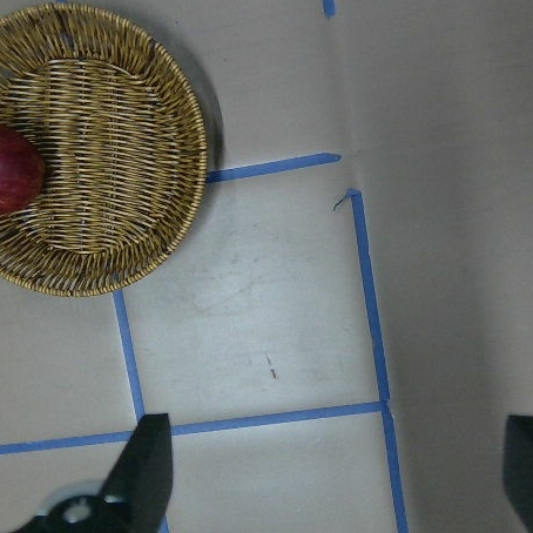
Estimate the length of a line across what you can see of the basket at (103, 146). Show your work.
Physical size ≈ 25.0 cm
Edges: (68, 4), (68, 296)
Size in the image = 296 - 4 = 292 px
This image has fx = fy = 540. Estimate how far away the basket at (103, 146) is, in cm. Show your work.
Distance from the camera = focal length × physical size / size in the image = 540 × 25.0 / 292 = 46.2 cm
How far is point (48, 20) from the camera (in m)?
0.467
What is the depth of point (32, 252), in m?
0.509
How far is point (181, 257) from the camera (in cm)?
51.4
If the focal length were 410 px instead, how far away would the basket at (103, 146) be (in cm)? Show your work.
Distance from the camera = focal length × physical size / size in the image = 410 × 25.0 / 292 = 35.1 cm
